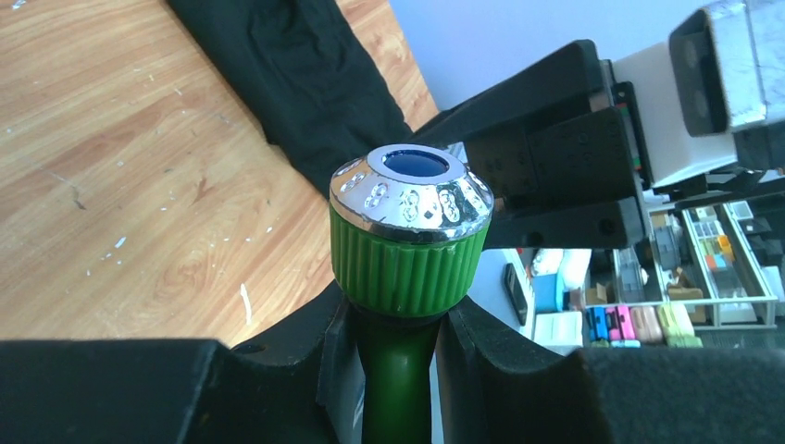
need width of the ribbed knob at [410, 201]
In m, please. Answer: 0.035m
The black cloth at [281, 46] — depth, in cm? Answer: 39.9cm
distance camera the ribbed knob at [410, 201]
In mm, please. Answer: 84mm
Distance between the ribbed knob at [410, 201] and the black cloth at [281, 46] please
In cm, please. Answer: 38.1cm
